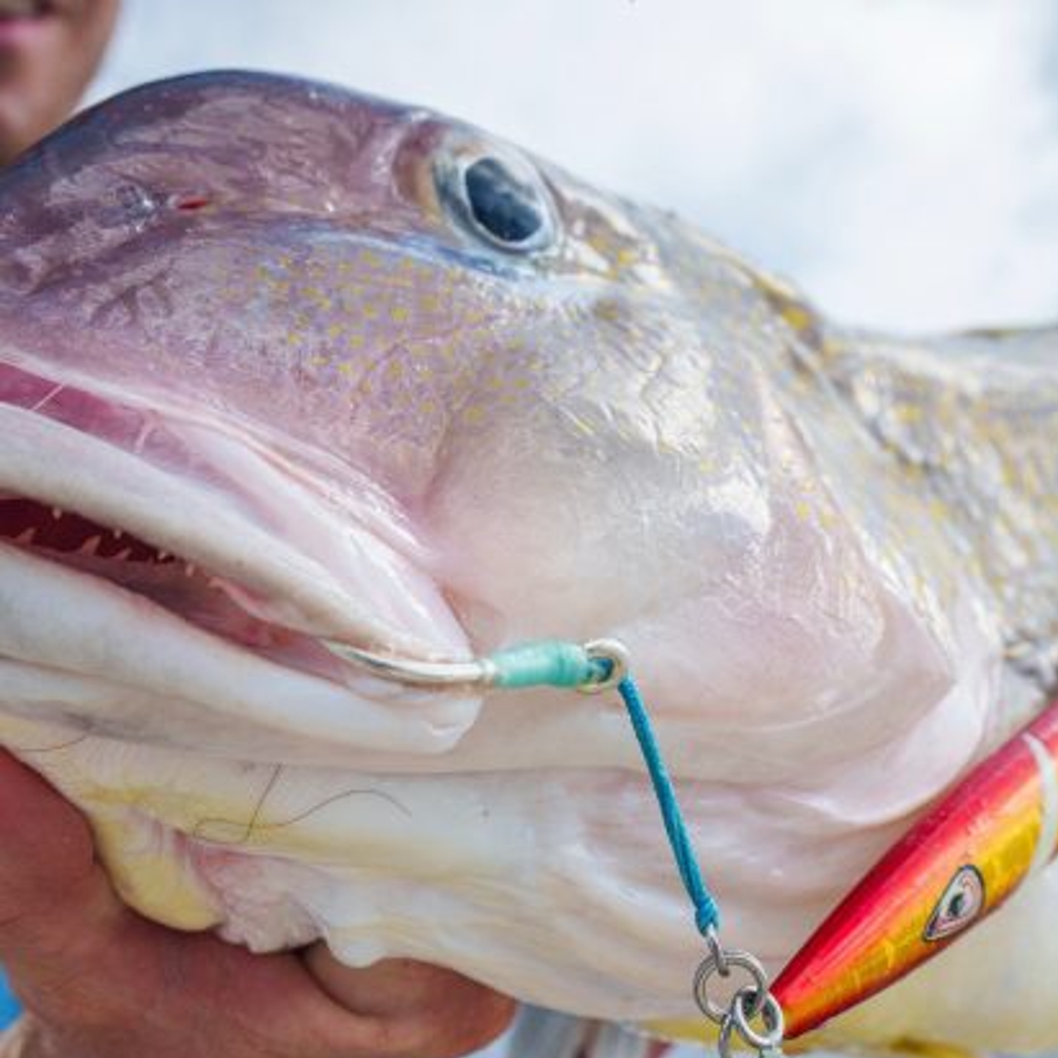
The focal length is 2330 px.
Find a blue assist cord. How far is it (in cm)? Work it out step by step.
Pixel: (595, 678)
Edges: (539, 639), (719, 922)
Size in pixels = √((719 - 539)² + (922 - 639)²) = 335 px
True size ≈ 6.3 cm
Depth = focal length × true size / size in pixels = 2330 × 6.3 / 335 = 43.8 cm
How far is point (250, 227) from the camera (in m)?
0.46
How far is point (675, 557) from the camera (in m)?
0.47
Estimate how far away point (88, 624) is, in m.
0.42
